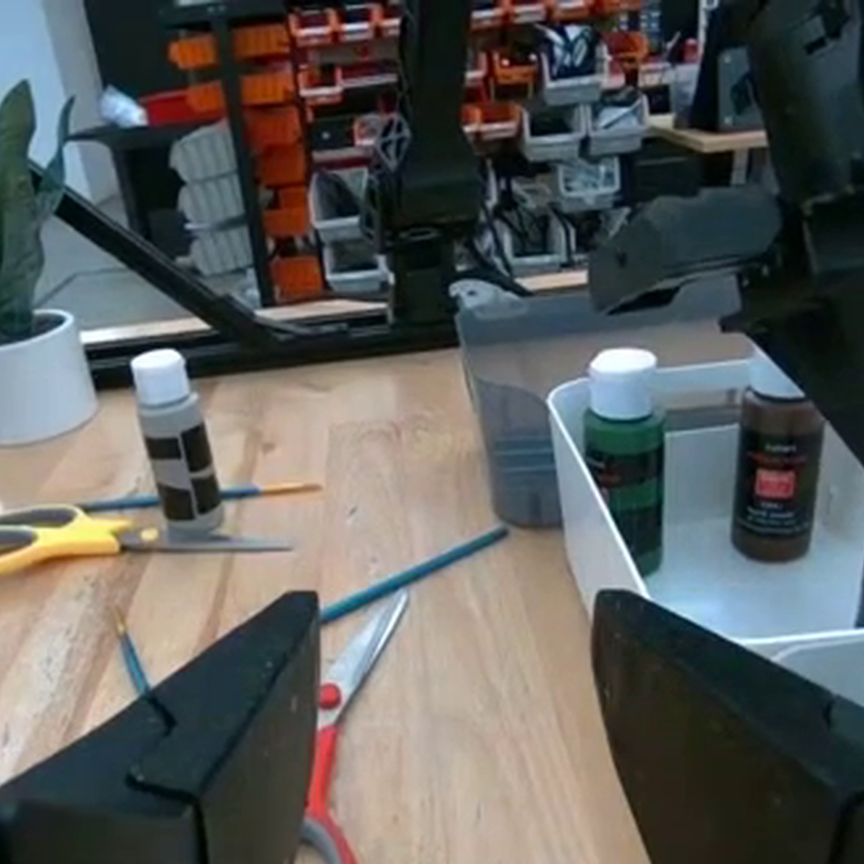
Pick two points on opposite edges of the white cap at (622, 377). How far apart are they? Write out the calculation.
Real size ~ 2.9 cm
Edges: (622, 350), (622, 418)
Size in the image = 418 - 350 = 68 px
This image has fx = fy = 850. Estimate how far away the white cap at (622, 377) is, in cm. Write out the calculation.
Distance = focal length * real size / size in the image = 850 * 2.9 / 68 = 36.2 cm
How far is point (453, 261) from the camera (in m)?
0.680
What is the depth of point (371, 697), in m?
0.337
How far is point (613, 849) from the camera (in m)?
0.262
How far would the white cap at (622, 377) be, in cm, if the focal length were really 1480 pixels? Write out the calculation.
Distance = focal length * real size / size in the image = 1480 * 2.9 / 68 = 63.1 cm
